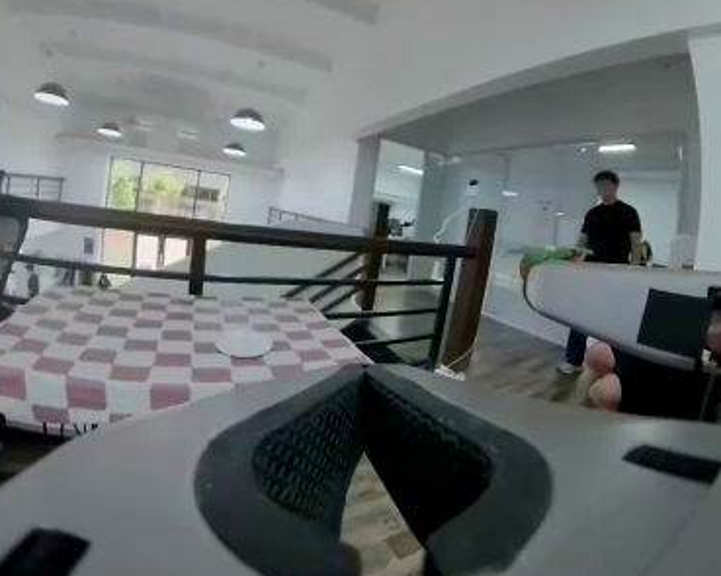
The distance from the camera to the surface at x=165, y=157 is 514 cm.
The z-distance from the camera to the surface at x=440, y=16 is 192 cm.
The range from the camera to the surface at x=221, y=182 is 580 cm.
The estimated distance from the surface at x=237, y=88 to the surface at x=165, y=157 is 224 cm.
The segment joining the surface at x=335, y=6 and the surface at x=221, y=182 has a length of 447 cm.
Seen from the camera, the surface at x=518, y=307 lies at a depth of 348 cm.
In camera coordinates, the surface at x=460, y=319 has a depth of 195 cm.
